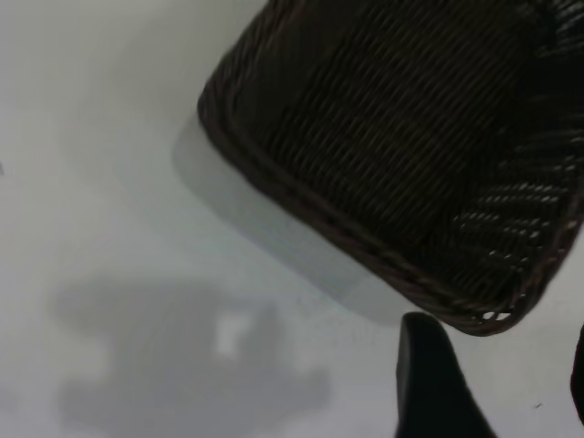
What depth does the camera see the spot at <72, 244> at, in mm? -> Around 336 mm
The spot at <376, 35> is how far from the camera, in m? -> Around 0.380 m
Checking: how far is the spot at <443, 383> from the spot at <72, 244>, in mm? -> Around 290 mm
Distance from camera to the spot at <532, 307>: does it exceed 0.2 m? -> Yes
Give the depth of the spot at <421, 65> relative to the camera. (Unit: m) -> Around 0.384 m
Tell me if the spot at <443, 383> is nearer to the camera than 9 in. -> Yes
